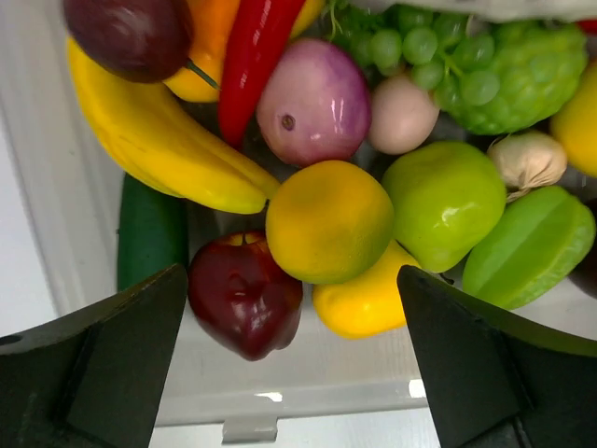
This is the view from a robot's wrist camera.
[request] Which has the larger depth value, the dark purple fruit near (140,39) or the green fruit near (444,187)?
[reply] the green fruit
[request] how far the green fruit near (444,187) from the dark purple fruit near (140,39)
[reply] 0.177 meters
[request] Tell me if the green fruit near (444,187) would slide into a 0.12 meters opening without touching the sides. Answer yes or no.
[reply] yes
